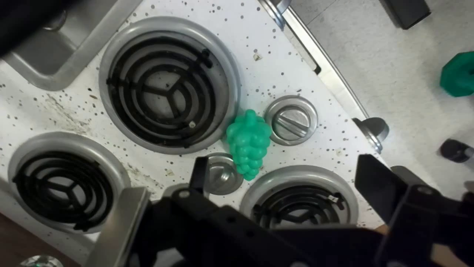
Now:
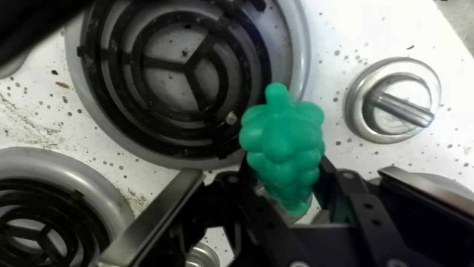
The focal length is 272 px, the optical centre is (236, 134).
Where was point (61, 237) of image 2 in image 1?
[82, 190]
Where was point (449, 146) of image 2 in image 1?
[327, 149]
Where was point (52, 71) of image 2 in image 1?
[88, 88]
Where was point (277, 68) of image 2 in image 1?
[220, 97]
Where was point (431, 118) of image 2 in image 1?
[306, 132]
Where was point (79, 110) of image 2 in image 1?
[102, 112]
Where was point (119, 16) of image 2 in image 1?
[131, 63]
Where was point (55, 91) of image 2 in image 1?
[88, 100]
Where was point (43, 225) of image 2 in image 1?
[71, 182]
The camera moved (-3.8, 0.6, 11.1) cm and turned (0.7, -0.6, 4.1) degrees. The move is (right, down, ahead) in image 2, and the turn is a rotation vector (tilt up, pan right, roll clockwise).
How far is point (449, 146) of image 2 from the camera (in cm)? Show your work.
In image 1: (327, 149)
Lens distortion: small
Corrected for the turn = (327, 149) rotated by (-0.7, 0.6, -4.1) degrees = (331, 146)
Parallax in x = 331 - 449 = -118 px
Pixels from centre = 331 - 236 = 95 px
Depth = (focal length * move right - pixels from centre * move ahead) / parallax = (272 * (-3.8) - 95 * 11.1) / (-118) = (-1033.6 - 1054.5) / (-118) = -2088.1 / (-118) = 17.7 cm
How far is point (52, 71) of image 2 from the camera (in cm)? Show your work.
In image 1: (88, 88)
Lens distortion: small
Corrected for the turn = (88, 88) rotated by (-0.7, 0.6, -4.1) degrees = (89, 102)
Parallax in x = 89 - 52 = 37 px
Pixels from centre = 89 - 236 = -147 px
Depth = (focal length * move right - pixels from centre * move ahead) / parallax = (272 * (-3.8) - (-147) * 11.1) / 37 = (-1033.6 - (-1631.7)) / 37 = 598.1 / 37 = 16.2 cm
